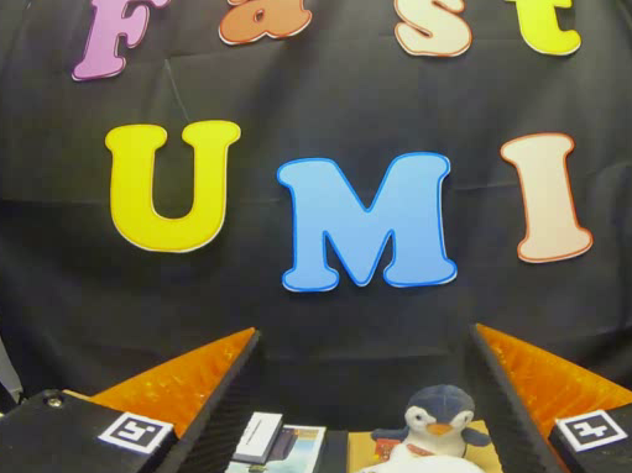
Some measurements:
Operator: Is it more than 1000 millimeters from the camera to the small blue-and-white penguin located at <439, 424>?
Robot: No.
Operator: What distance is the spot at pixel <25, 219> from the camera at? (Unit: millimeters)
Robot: Roughly 919 millimeters.
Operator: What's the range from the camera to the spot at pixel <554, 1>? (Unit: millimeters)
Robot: Roughly 766 millimeters.
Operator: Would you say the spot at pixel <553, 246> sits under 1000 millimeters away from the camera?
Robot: Yes.
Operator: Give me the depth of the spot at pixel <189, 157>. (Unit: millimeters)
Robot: Roughly 876 millimeters.
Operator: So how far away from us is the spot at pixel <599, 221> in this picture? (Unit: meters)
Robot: Roughly 0.72 meters.
